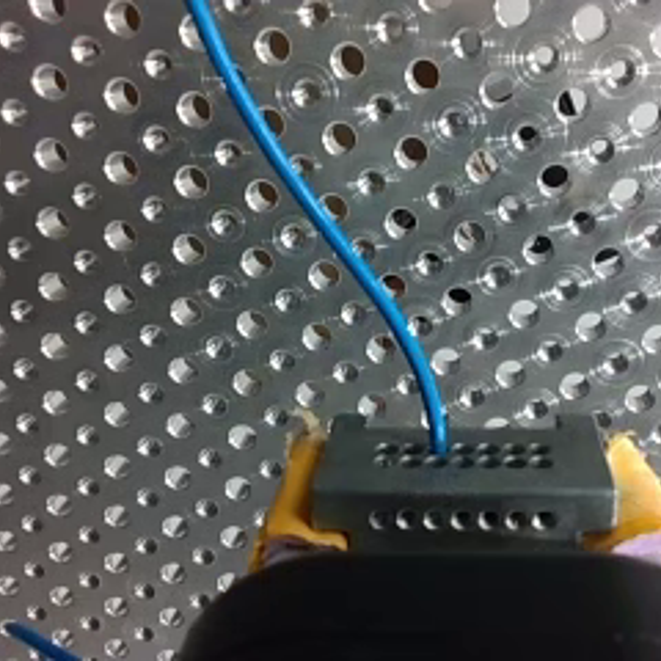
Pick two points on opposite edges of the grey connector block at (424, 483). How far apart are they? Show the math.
Physical size ≈ 4.0 cm
Opposite edges: (315, 483), (612, 483)
Size in pixels = 612 − 315 = 297 px
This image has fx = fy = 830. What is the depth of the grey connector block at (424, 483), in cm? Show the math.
Depth = focal length × physical size ÷ size in pixels = 830 × 4.0 ÷ 297 = 11.2 cm
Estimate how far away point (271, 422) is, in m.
0.266
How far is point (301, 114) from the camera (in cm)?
22.5
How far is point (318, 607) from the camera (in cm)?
7.7
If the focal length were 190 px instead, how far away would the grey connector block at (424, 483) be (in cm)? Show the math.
Depth = focal length × physical size ÷ size in pixels = 190 × 4.0 ÷ 297 = 2.6 cm
